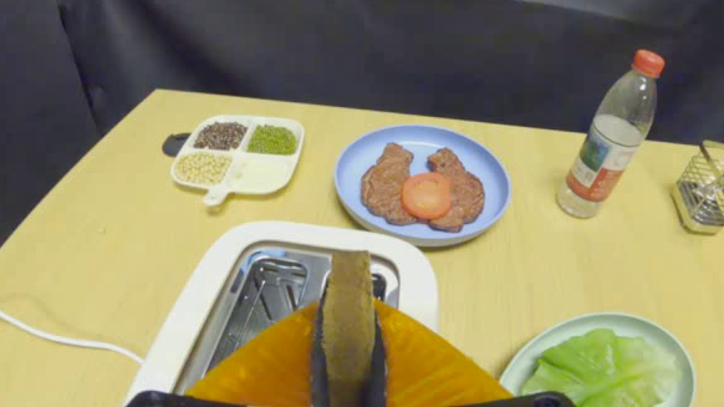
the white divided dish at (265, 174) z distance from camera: 474 millimetres.
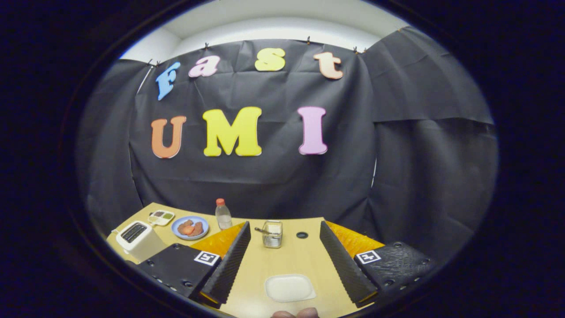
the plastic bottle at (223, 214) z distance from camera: 464 millimetres.
